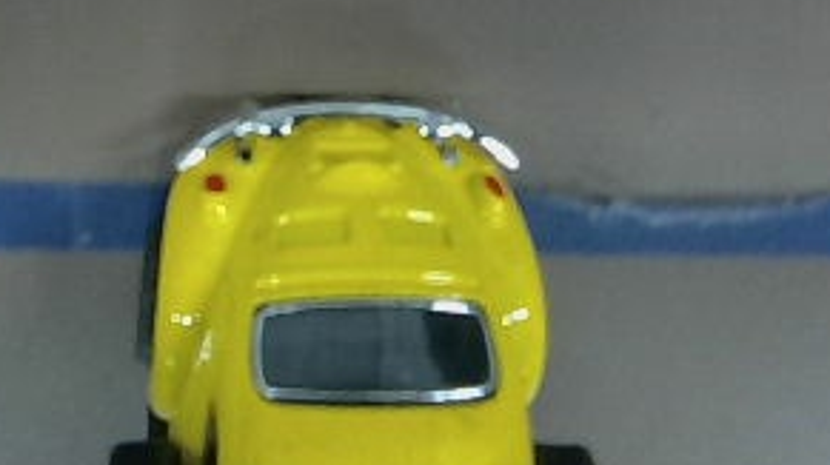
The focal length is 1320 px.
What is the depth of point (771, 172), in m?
0.17
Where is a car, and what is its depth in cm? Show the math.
Pixel: (352, 286)
Edges: (152, 415), (529, 415)
Apparent size = 529 - 152 = 377 px
Physical size ≈ 4.3 cm
Distance = focal length * physical size / apparent size = 1320 * 4.3 / 377 = 15.1 cm
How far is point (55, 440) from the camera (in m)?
0.18
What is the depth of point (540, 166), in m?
0.17
